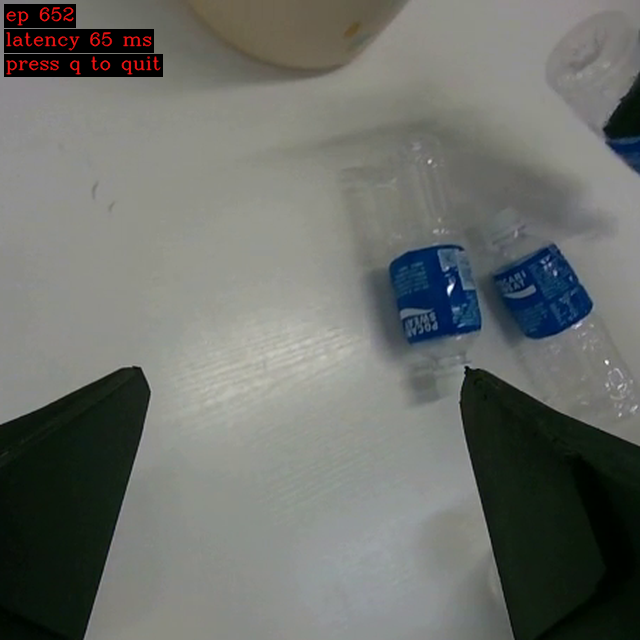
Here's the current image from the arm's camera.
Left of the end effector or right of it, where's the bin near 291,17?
Left.
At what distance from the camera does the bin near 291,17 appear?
40.3 centimetres.
